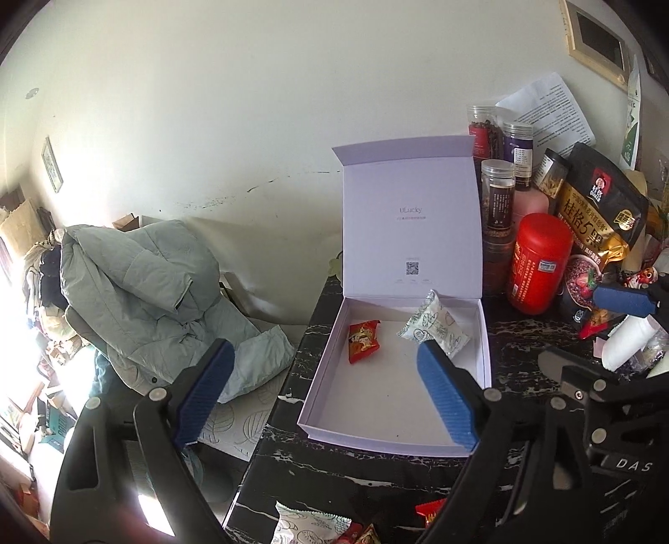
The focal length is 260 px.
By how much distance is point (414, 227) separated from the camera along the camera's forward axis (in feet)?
1.237

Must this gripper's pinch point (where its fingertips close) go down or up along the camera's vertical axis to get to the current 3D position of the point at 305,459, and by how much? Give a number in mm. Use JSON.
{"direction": "down", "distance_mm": 217}

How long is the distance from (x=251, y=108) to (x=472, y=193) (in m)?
0.493

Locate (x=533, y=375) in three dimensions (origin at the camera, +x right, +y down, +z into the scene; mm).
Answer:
(304, 159, 261)

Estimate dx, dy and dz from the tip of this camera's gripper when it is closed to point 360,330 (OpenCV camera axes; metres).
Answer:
(0.053, 0.062, 0.259)

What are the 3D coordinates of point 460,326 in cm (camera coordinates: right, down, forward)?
(21.9, 9.5, 37.3)

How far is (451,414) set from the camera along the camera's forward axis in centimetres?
7.1

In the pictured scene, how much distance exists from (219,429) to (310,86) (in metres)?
0.885

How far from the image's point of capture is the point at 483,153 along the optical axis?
1.191 ft

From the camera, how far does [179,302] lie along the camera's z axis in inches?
24.00

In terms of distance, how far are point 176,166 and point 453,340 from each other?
82.6 cm

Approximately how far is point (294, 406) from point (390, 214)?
33.0 centimetres

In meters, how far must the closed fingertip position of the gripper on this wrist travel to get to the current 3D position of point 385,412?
0.244

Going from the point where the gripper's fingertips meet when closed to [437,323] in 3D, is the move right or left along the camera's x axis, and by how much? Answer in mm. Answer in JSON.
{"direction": "right", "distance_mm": 151}

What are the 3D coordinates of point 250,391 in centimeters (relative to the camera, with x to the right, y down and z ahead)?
(-22.6, 36.4, 67.4)

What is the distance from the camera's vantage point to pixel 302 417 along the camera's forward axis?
272mm

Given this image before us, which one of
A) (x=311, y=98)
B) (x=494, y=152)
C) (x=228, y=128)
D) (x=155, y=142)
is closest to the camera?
(x=494, y=152)

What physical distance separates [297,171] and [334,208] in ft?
0.409

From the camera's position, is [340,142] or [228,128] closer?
[340,142]

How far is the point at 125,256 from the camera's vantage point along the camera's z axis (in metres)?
0.555

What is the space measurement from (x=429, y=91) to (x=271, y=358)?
76.8 centimetres

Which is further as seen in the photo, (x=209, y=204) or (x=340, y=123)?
(x=209, y=204)

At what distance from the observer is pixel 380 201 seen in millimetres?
398

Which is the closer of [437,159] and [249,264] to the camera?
[437,159]

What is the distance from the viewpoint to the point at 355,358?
1.214 ft

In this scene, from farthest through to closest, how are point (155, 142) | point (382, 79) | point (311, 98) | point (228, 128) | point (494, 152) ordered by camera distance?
point (155, 142), point (228, 128), point (311, 98), point (382, 79), point (494, 152)

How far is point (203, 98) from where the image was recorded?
49.3cm
